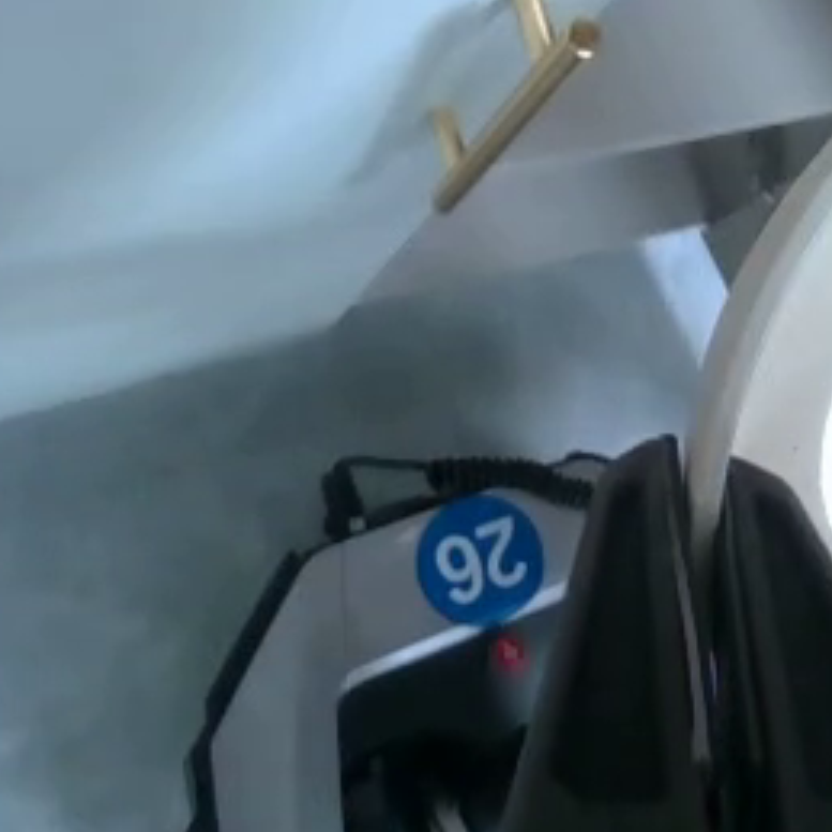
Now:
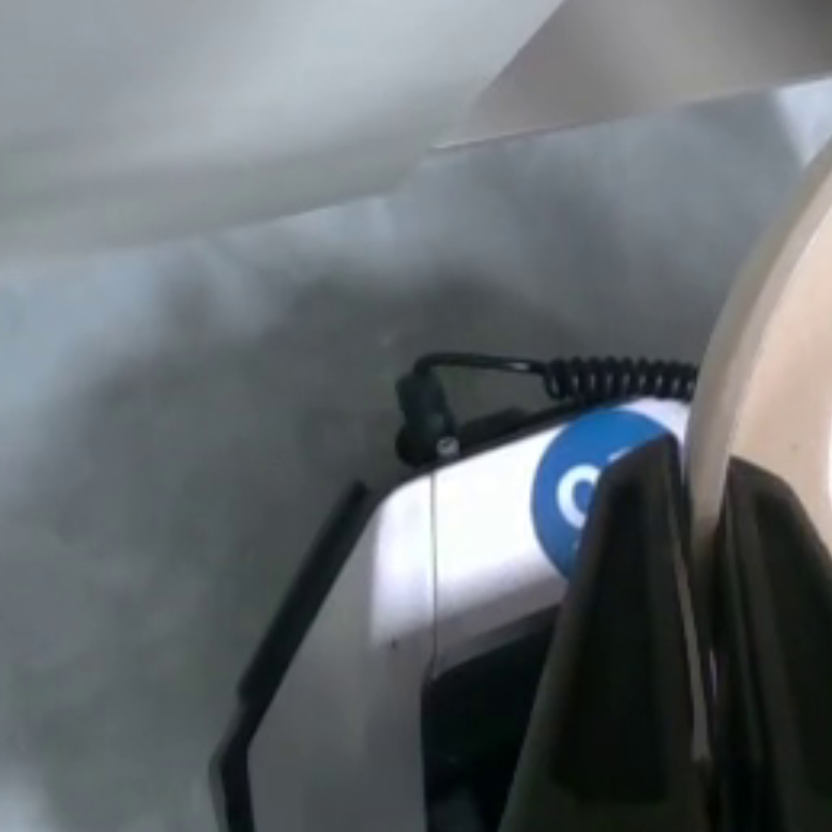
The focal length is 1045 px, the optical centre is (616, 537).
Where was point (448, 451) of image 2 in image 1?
[356, 527]
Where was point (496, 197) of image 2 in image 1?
[410, 331]
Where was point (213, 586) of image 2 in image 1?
[190, 636]
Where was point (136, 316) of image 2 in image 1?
[131, 432]
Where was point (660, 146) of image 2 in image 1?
[541, 286]
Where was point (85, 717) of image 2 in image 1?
[89, 739]
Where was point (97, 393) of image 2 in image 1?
[102, 490]
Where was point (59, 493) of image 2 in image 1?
[72, 566]
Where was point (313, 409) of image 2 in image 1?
[267, 498]
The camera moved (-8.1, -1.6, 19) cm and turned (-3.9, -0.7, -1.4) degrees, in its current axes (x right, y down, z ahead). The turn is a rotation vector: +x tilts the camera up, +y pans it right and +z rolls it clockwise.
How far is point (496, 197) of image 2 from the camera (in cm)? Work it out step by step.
In image 1: (410, 331)
Lens distortion: small
Without the rotation = (410, 331) rotated by (3.9, 0.7, 1.4) degrees = (426, 252)
Parallax in x = 426 - 496 = -70 px
Pixels from centre = 426 - 616 = -190 px
Depth = (focal length · move right - pixels from centre · move ahead) / parallax = (1045 · (-8.1) - (-190) · 19) / (-70) = (-8464.5 - (-3610)) / (-70) = -4854.5 / (-70) = 69.3 cm
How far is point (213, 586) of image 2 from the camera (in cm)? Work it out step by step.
In image 1: (190, 636)
Lens distortion: small
Without the rotation = (190, 636) rotated by (3.9, 0.7, 1.4) degrees = (205, 554)
Parallax in y = 554 - 586 = -32 px
Pixels from centre = 554 - 537 = 17 px
Depth = (focal length · move down - pixels from centre · move ahead) / parallax = (1045 · (-1.6) - 17 · 19) / (-32) = (-1672 - 323) / (-32) = -1995 / (-32) = 62.3 cm
